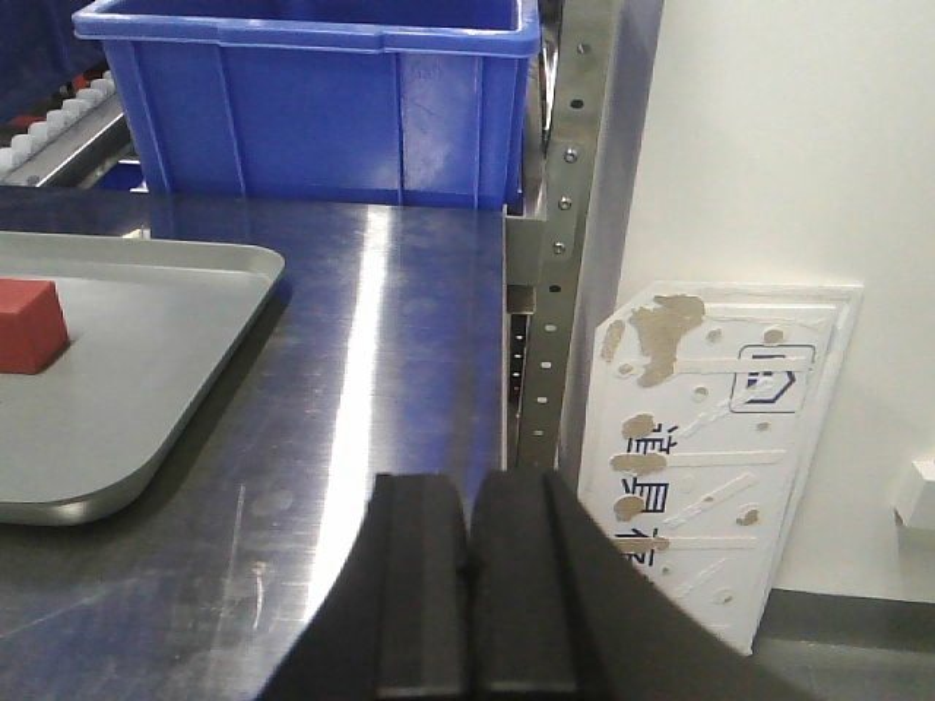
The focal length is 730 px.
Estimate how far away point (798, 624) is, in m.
1.190
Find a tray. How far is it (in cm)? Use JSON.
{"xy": [157, 310], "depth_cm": 44.3}
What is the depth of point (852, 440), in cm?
100.9
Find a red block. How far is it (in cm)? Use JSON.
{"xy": [34, 335], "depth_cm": 36.7}
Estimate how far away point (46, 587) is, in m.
0.268
